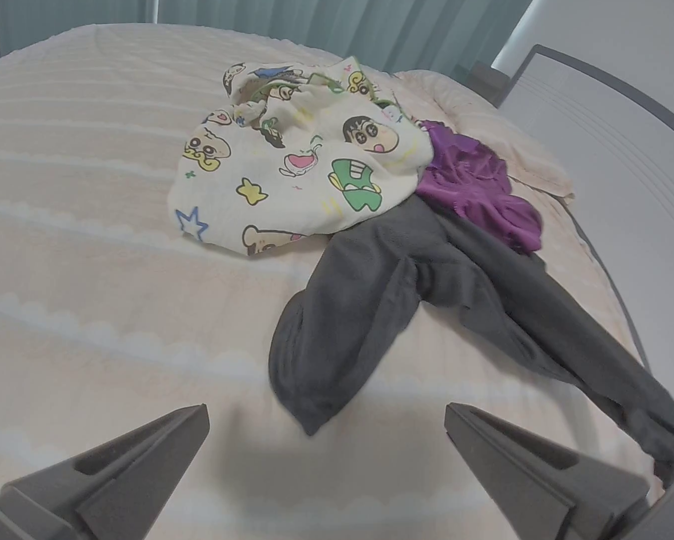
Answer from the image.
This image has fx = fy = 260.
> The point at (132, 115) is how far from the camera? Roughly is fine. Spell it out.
Twenty-four centimetres
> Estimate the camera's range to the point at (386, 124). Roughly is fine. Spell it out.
Twenty centimetres
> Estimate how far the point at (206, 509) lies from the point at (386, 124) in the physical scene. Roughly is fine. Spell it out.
Twenty-nine centimetres
